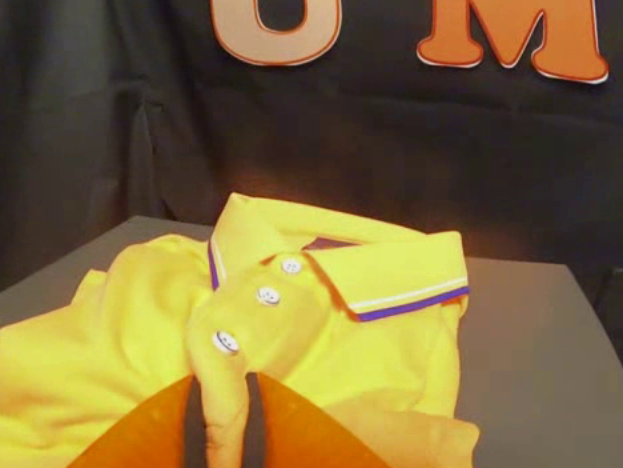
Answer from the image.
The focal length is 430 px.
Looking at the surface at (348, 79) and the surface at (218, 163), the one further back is the surface at (218, 163).
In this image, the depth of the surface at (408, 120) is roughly 77.6cm.
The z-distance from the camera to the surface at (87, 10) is 69.7cm.
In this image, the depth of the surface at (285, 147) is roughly 87.5cm.
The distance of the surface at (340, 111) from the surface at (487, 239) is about 42.1cm.
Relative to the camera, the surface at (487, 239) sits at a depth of 83.3cm.
